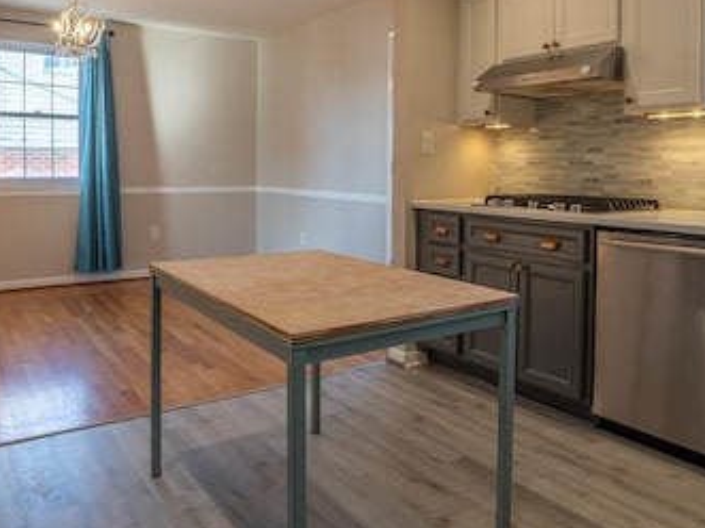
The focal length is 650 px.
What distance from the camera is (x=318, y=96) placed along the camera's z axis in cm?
571

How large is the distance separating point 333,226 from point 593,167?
2886 mm

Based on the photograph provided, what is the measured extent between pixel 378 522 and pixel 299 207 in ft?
14.3

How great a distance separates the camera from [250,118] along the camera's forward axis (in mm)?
6774

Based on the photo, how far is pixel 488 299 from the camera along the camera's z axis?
1.72 metres

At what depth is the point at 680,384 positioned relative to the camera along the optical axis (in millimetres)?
2308

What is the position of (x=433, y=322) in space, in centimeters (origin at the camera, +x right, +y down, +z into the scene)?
(21, 14, 162)

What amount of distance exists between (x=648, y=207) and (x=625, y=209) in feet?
0.61

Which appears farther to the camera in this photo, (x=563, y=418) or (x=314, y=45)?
(x=314, y=45)

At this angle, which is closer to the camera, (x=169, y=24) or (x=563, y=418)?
(x=563, y=418)

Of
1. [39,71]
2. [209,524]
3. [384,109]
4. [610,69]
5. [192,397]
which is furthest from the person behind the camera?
[39,71]

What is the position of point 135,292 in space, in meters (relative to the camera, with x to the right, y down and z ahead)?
(-1.82, 0.21, 5.80)

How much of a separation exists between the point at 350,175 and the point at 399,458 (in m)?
3.25

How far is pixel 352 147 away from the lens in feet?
17.5

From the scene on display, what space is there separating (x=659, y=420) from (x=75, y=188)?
5.25 meters

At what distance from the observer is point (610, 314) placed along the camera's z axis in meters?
2.52

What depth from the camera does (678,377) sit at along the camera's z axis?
91.0 inches

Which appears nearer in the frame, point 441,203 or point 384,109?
point 441,203

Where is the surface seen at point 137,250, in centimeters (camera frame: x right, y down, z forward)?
(-201, -16, 640)

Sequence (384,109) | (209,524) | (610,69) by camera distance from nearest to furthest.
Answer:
1. (209,524)
2. (610,69)
3. (384,109)

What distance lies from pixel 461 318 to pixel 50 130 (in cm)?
527

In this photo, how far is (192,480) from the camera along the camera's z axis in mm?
2433

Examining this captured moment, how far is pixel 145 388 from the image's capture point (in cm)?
339
